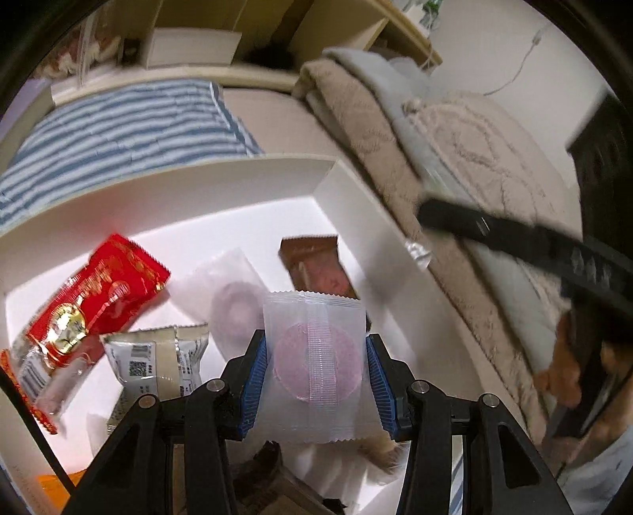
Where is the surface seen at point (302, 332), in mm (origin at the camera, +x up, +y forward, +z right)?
(-23, 102, -5)

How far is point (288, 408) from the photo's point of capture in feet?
0.282

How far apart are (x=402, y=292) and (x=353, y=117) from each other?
25.0 centimetres

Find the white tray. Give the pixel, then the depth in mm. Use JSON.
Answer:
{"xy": [166, 174], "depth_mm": 109}

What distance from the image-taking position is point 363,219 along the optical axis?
0.198 meters

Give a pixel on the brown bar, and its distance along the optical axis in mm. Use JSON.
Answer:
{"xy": [317, 266], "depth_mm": 173}

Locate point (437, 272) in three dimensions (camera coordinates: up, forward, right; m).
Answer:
(0.005, 0.289, 0.152)

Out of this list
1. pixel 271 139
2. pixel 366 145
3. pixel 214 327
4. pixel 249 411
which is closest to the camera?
pixel 249 411

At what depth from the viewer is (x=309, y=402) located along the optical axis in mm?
90

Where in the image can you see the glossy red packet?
[99, 293]

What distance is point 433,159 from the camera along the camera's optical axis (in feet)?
0.860

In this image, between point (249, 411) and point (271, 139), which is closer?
point (249, 411)

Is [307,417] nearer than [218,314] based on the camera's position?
Yes

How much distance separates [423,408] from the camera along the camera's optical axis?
0.211 feet

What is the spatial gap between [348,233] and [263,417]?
16.3cm

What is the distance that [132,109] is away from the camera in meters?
0.145

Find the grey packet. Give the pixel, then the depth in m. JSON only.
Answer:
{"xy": [158, 357], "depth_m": 0.100}

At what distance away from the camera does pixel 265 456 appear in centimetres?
10.4

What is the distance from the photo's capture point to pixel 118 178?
0.125 meters

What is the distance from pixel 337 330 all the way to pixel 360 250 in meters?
0.112

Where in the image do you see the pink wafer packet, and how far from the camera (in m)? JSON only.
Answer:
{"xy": [315, 353], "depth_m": 0.100}

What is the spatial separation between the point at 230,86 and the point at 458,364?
42.8 centimetres
